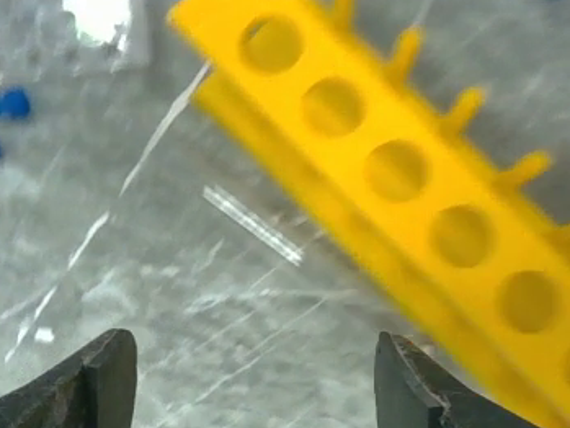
How far off is pixel 355,100 from whoever took this picture in centimeters? Roughly is fine.
Approximately 26 centimetres.

i need the depth for pixel 118,412
(Unit: centimeters) Roughly is fine.
Approximately 13 centimetres.

Camera distance of pixel 523,188 in centimeters? Roughly is fine.
Approximately 34 centimetres.

If you stretched a string from pixel 329,312 straight to pixel 436,195, how long would it be in centimeters? Roughly is fine.
Approximately 10 centimetres.

Distance of pixel 515,417 from the lens in centimeters? Roughly is fine.
Approximately 9 centimetres.

Need to know if pixel 436,195 is further from the camera than pixel 433,40. Answer yes or no.
No.

